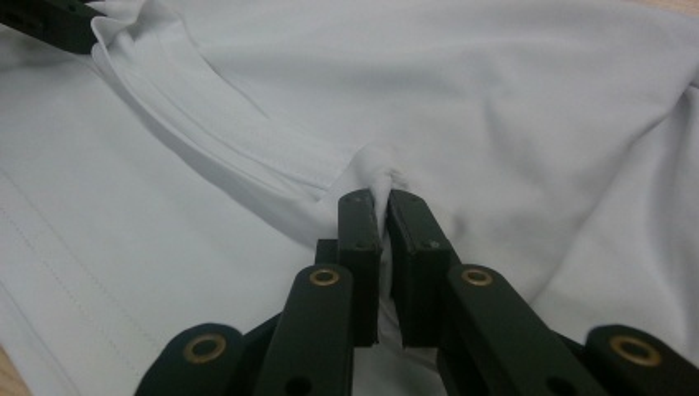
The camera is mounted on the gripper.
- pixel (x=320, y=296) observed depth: 6.4 centimetres.
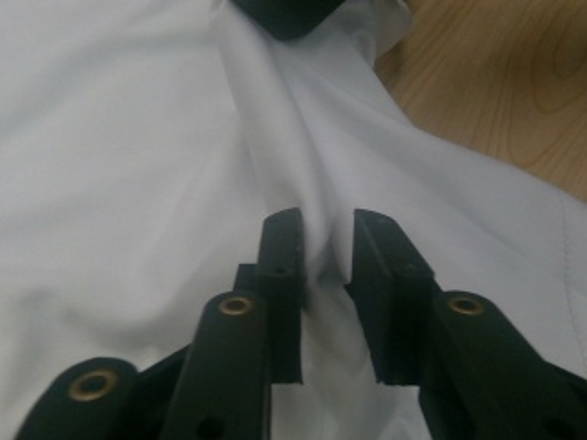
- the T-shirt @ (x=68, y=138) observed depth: 14.3 centimetres.
